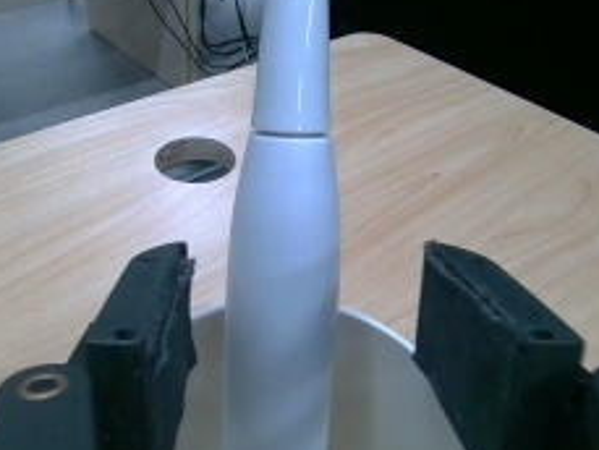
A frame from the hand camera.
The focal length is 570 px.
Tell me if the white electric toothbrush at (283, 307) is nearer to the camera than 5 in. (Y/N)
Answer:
Y
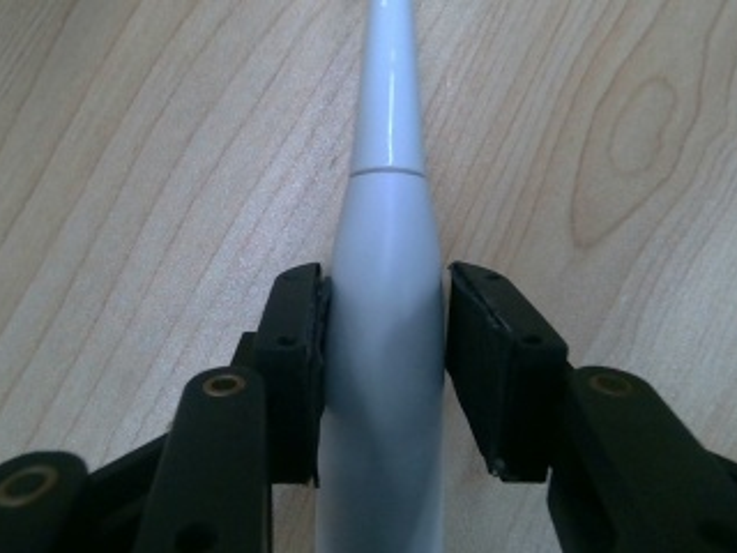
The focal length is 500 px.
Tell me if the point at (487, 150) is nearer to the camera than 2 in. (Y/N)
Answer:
N
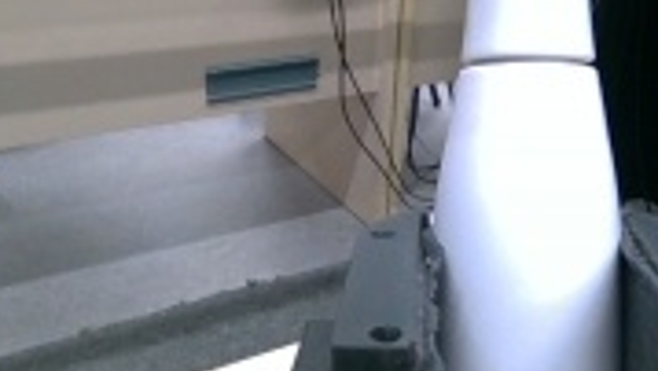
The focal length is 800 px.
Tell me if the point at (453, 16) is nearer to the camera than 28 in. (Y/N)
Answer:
N
